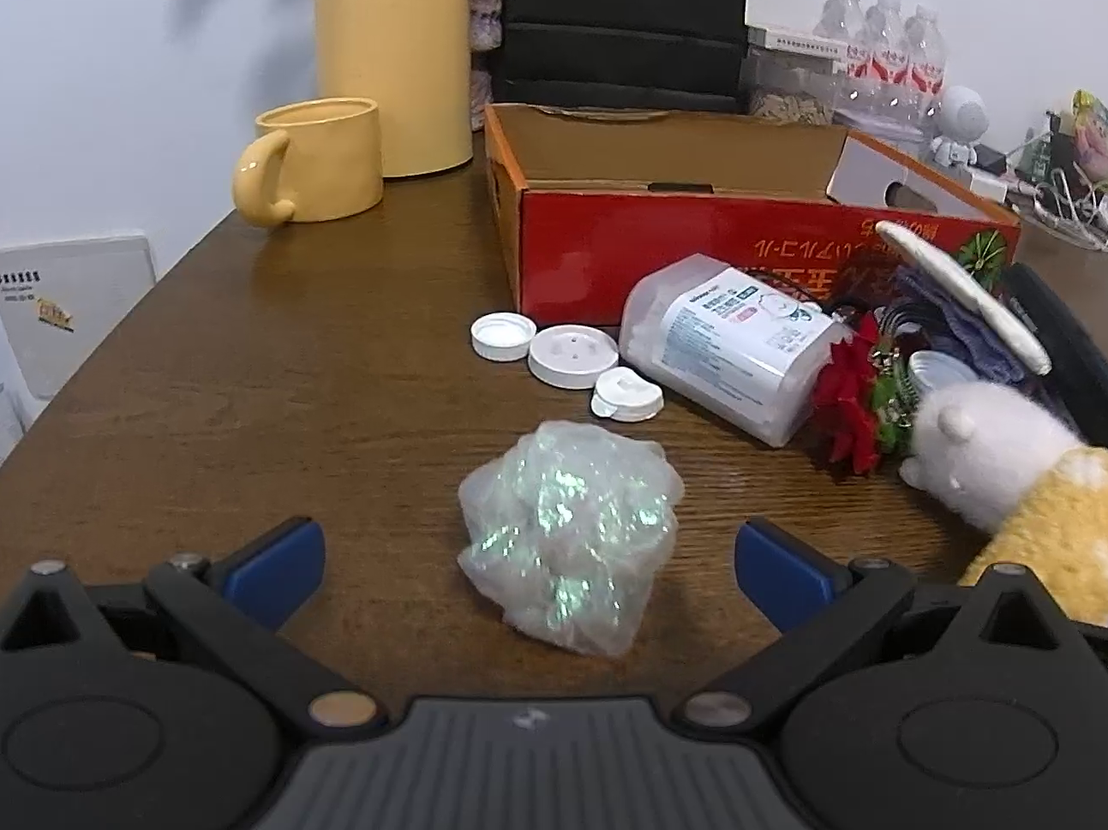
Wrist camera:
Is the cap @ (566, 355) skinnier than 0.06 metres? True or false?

True.

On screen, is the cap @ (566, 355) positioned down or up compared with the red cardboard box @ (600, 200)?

Down.

